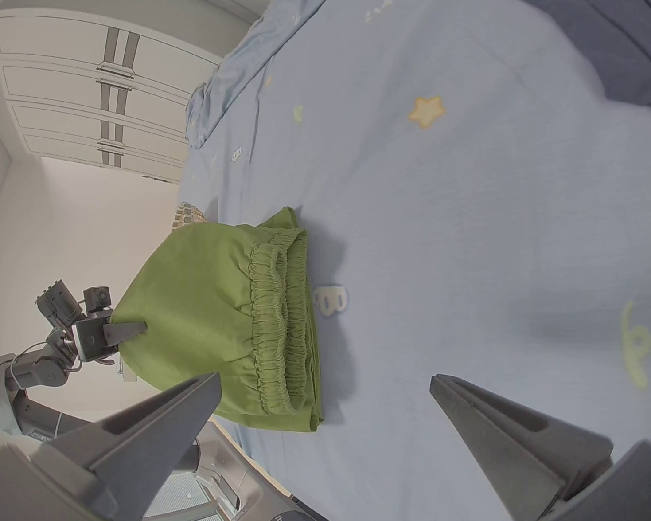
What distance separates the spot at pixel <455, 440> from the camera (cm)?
12.3 centimetres
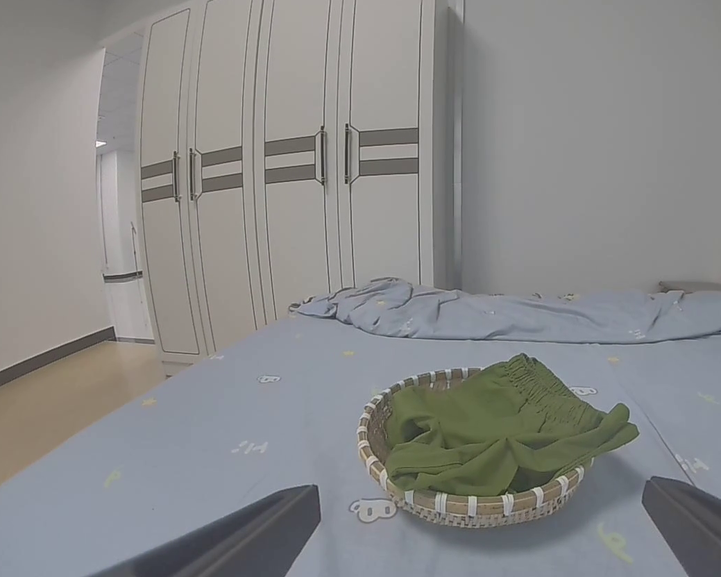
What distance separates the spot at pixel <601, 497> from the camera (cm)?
28.8 centimetres
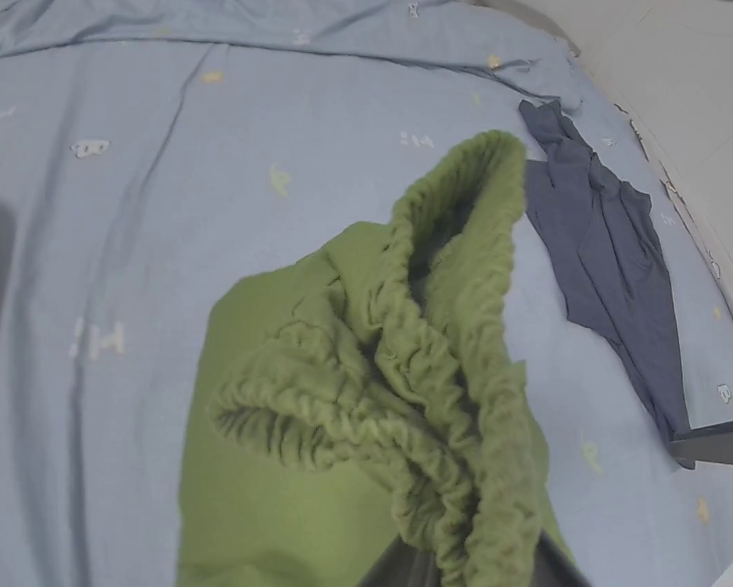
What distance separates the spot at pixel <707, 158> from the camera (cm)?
58.9 centimetres
